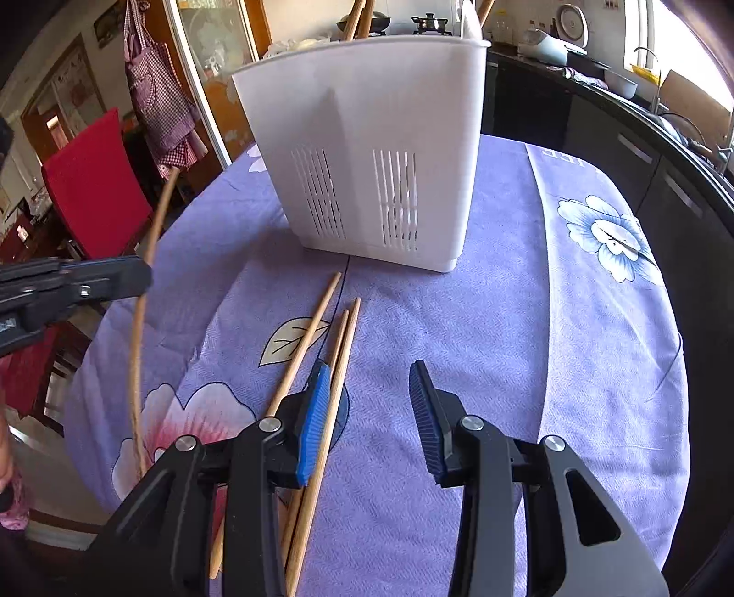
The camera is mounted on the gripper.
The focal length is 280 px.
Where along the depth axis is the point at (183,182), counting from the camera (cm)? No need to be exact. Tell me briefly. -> 170 centimetres.
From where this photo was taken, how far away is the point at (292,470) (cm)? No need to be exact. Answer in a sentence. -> The depth is 6 centimetres.
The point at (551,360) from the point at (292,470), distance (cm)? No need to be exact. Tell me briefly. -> Roughly 16 centimetres.
